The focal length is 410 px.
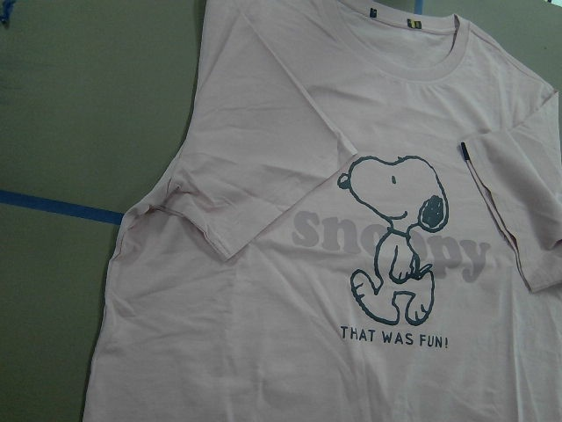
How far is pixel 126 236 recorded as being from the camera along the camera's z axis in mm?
334

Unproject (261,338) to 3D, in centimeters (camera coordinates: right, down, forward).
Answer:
(-1.7, 10.4, 34.1)

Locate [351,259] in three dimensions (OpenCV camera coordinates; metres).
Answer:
(0.065, 0.043, 0.377)

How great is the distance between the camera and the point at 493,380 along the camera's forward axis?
15.13 inches

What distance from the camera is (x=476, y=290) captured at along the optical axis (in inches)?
15.91

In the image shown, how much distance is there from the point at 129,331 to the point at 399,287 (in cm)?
24.0

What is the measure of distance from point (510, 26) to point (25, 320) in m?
0.61

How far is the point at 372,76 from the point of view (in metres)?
0.44

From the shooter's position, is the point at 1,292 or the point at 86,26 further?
the point at 86,26

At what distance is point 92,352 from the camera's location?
12.10 inches

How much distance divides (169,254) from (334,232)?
148 millimetres

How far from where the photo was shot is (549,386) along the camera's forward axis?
40.1 centimetres

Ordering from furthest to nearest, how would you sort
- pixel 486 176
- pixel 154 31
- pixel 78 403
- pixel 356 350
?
pixel 486 176 > pixel 154 31 > pixel 356 350 > pixel 78 403

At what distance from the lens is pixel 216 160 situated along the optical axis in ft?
1.20

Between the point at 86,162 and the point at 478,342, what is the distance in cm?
39.1

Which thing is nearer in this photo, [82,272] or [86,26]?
[82,272]

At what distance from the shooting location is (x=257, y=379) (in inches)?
13.08

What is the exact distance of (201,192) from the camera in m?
0.35

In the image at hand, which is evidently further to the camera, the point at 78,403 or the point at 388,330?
the point at 388,330

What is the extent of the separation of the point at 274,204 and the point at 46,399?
23.0 centimetres

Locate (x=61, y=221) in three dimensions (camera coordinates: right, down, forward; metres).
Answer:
(-0.174, 0.006, 0.324)

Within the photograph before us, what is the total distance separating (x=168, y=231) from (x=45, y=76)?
17.0 centimetres

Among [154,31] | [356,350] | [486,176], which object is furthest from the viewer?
[486,176]
